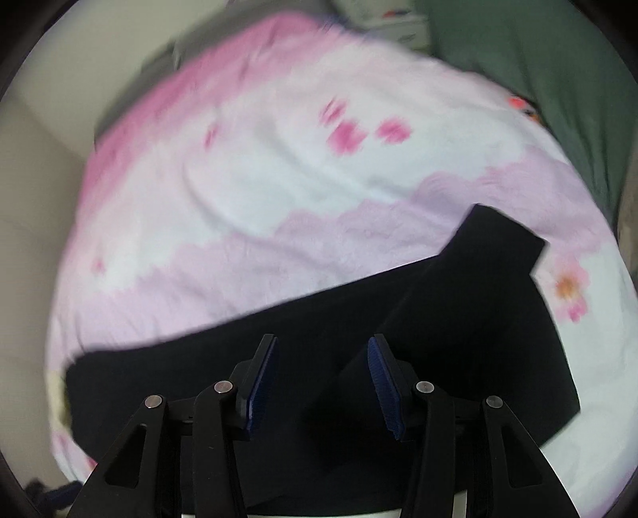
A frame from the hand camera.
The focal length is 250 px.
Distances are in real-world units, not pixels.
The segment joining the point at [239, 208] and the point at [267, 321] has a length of 0.132 metres.
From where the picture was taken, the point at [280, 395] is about 0.186 metres away.
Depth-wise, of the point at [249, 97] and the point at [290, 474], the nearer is the point at [290, 474].
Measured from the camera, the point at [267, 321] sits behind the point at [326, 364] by 0.028 metres.
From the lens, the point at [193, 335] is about 0.234 metres away.
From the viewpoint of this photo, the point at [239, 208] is 0.257 metres away.
